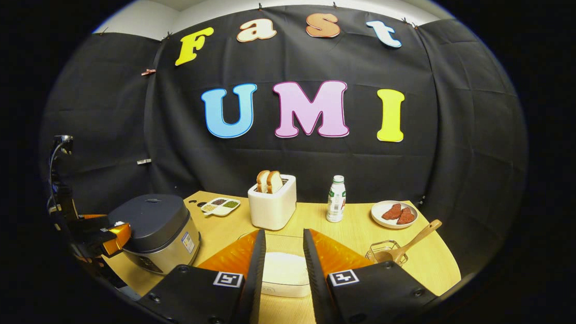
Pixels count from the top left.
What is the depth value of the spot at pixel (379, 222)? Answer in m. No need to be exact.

0.52 metres

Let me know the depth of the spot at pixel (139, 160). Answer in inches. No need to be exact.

29 inches

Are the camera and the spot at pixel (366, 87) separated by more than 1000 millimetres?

No

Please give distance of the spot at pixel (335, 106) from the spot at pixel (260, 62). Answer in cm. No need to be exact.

48 centimetres

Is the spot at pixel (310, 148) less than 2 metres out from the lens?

Yes

